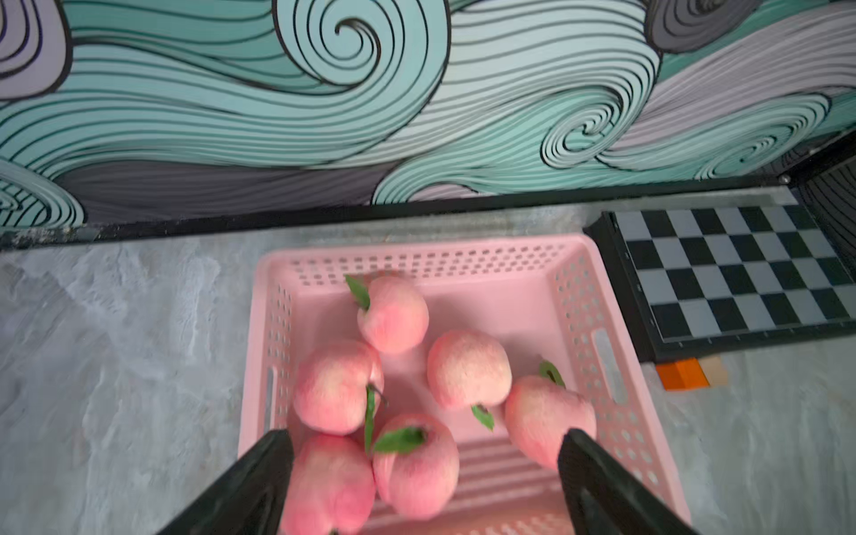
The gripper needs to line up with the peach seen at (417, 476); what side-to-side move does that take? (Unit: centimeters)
Just about 0.4 centimetres to the left.
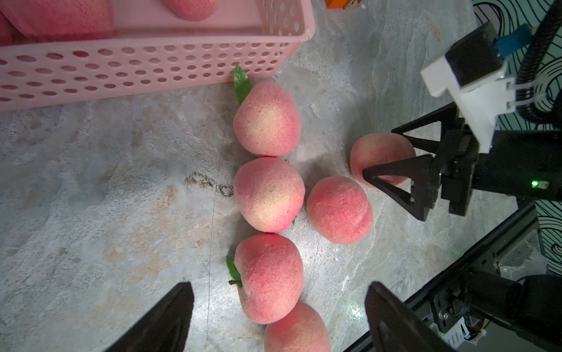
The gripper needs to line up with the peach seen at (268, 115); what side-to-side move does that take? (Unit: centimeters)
Just about 0.9 centimetres to the left.
